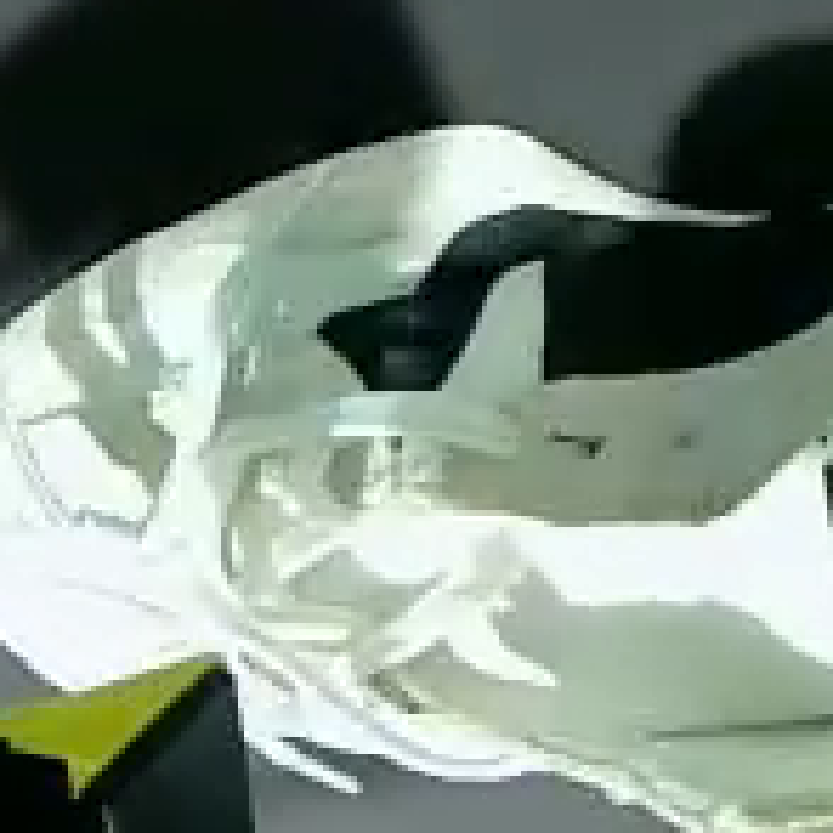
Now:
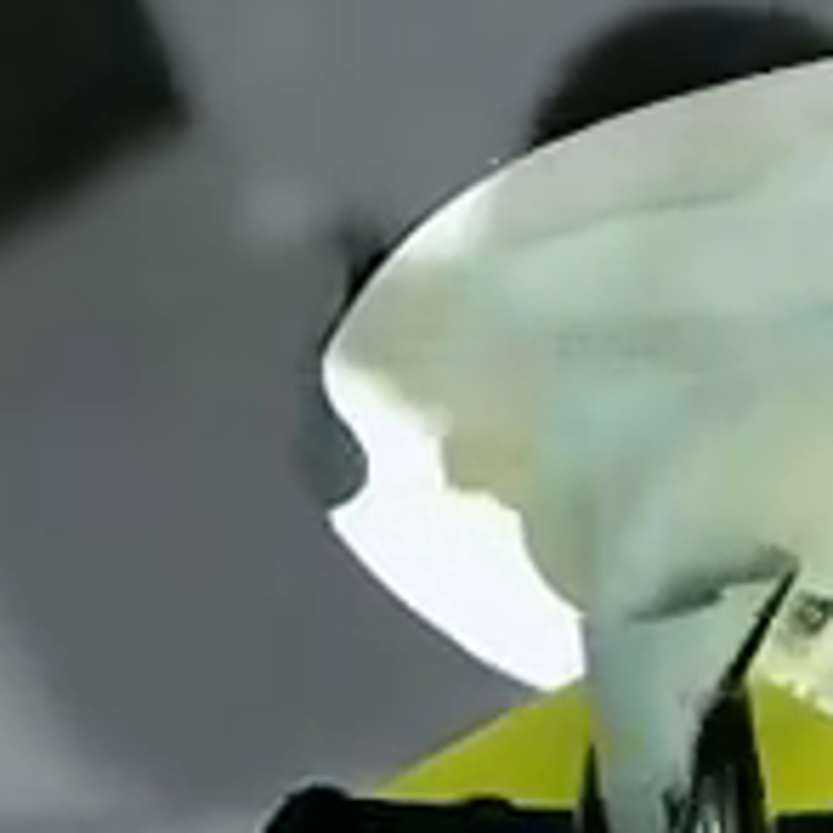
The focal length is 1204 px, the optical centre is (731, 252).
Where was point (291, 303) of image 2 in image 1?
hidden
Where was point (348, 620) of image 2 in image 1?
hidden
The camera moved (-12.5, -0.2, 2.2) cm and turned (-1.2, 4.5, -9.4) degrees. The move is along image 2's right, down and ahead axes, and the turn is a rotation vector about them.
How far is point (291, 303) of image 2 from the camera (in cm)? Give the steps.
Match in image 1: hidden, so can't triangulate
Estimated depth ≈ 21.3 cm
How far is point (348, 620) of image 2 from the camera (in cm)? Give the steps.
Match in image 1: hidden, so can't triangulate
Estimated depth ≈ 22.3 cm
